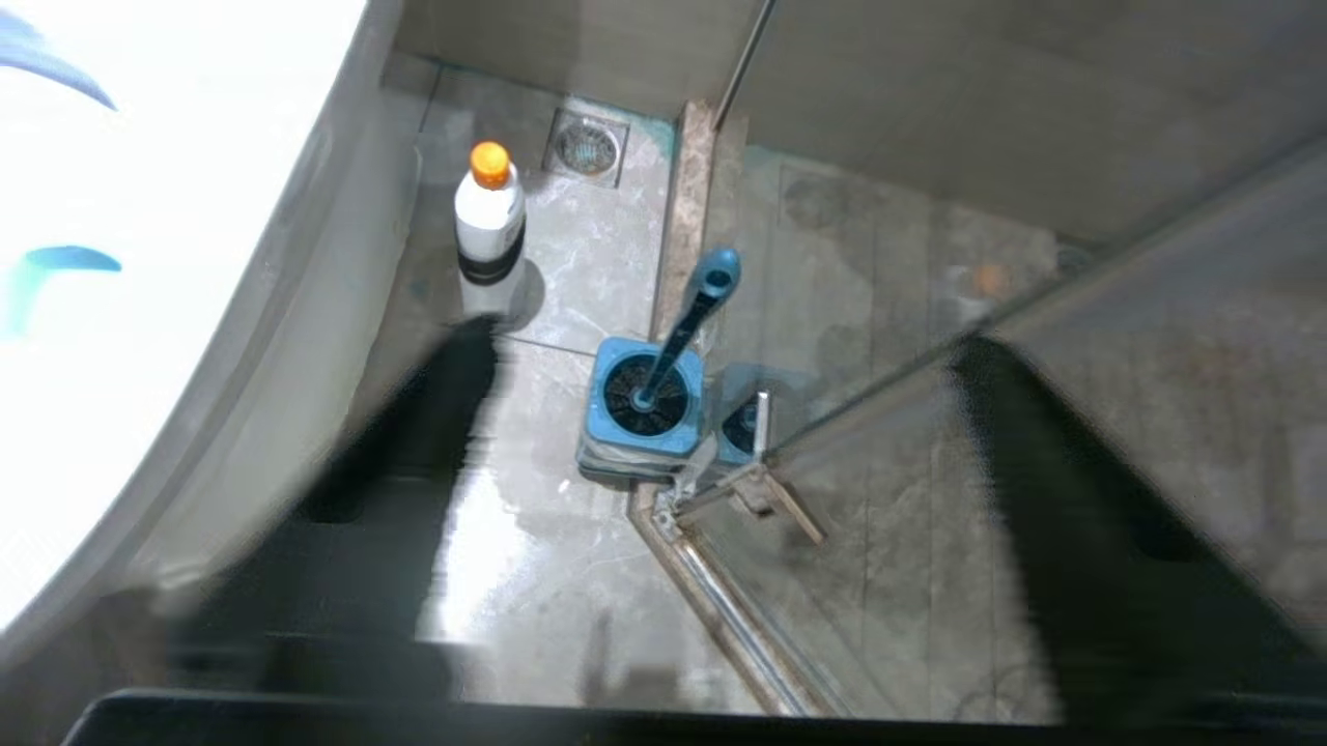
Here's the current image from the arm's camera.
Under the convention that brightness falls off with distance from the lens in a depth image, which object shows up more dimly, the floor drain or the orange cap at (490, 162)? the floor drain
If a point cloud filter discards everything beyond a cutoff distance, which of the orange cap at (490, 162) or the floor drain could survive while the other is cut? the orange cap
